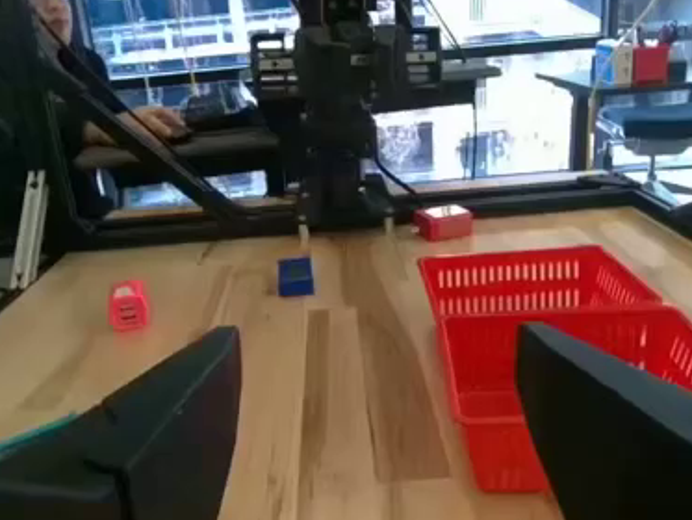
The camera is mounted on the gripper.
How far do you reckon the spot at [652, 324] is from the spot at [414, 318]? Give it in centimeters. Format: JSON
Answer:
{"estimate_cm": 19.4}
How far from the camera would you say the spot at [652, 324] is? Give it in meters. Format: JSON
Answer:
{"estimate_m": 0.398}
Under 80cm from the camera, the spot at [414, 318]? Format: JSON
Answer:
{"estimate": true}
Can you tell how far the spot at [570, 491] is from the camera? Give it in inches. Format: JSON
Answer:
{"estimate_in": 3.5}
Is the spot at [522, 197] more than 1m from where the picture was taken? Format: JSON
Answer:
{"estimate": false}
